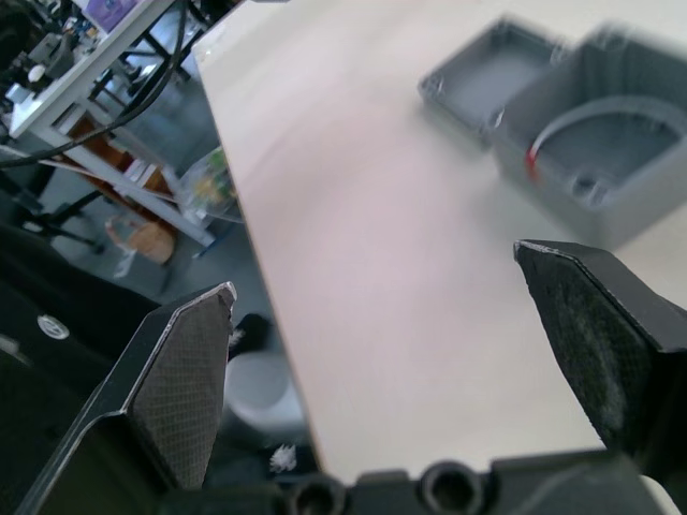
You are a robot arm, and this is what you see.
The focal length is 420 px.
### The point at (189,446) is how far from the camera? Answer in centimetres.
Roughly 7.2 cm from the viewpoint.

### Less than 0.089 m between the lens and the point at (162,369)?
yes

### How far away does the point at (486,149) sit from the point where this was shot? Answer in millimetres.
I'd say 255 mm.

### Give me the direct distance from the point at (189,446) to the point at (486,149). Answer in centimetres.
23.5 cm

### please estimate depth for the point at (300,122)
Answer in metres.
It's about 0.358 m away.

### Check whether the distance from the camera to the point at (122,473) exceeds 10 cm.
no

